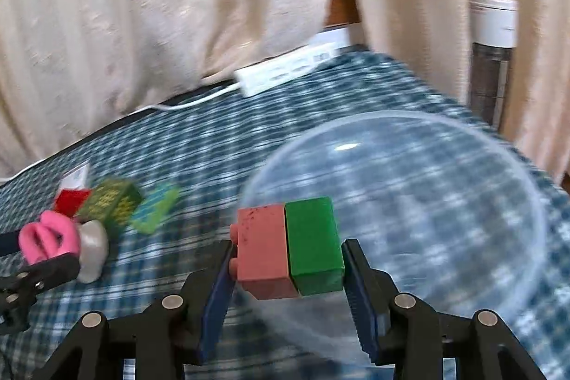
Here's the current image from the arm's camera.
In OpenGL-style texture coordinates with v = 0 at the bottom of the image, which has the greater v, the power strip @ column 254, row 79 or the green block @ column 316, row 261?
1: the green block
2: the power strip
2
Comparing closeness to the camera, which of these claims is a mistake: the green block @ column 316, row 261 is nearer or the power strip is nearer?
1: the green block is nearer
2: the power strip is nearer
2
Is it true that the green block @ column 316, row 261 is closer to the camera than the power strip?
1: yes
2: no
1
